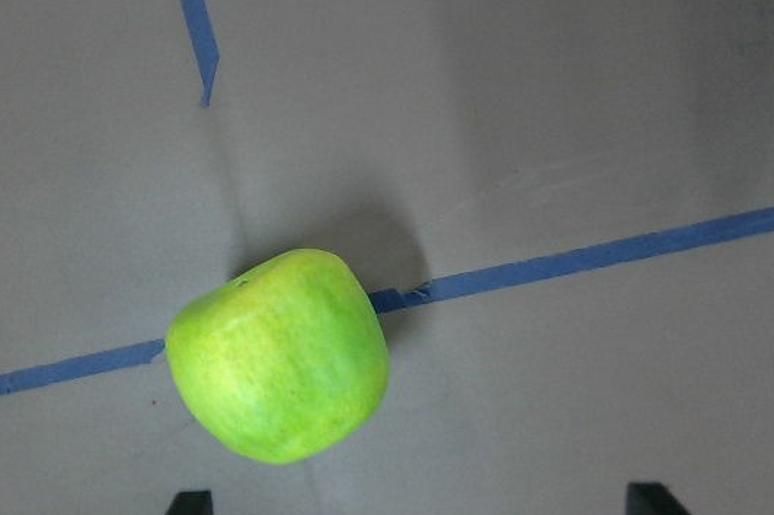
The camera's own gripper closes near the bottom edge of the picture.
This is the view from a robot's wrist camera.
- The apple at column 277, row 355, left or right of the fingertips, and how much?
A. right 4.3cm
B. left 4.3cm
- B. left 4.3cm
